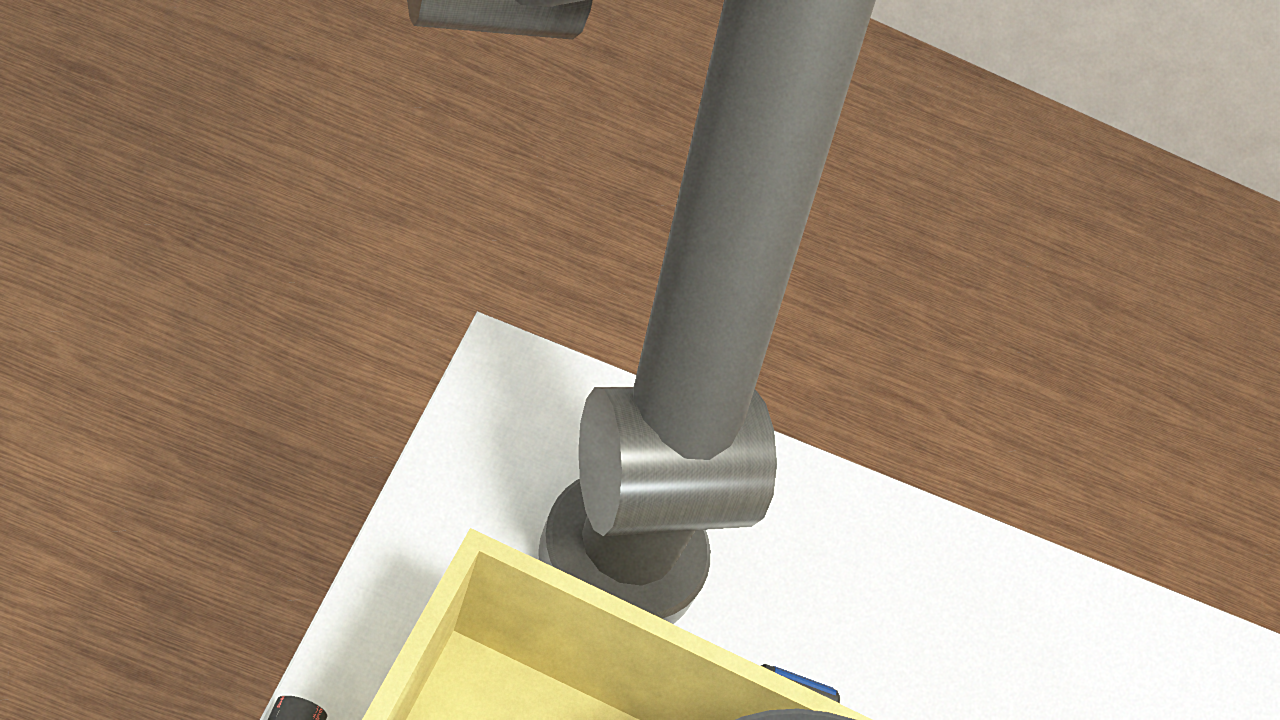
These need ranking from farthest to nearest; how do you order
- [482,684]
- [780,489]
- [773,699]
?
[780,489], [482,684], [773,699]

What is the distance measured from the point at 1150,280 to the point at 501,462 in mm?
2244

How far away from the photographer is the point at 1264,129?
9.553 ft

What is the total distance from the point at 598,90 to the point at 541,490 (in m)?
1.845

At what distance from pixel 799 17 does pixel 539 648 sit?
43.8 cm

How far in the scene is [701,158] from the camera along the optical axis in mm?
599

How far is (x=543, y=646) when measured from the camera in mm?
752

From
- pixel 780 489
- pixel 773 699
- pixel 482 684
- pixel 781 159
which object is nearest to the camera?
pixel 781 159

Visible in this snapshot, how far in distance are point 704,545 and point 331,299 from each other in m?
1.355

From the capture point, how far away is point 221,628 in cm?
162.9

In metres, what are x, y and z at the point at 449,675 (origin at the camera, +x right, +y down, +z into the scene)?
(-0.127, 0.211, 0.763)

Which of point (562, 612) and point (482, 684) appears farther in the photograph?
point (482, 684)

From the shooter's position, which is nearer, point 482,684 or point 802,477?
point 482,684

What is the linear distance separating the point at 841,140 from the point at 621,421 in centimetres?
214.1

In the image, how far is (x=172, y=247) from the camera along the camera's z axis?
6.588ft

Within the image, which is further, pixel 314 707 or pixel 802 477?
pixel 802 477

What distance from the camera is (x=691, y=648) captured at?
691 mm

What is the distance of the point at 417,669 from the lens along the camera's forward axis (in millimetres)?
657

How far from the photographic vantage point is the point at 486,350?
938 mm

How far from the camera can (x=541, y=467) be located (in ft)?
2.899

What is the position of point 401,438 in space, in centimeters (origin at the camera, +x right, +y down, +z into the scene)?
(-39.6, 13.0, 189.5)

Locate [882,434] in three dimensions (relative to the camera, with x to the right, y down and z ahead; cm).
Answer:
(46.2, 14.2, 217.5)

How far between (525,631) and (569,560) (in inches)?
2.80
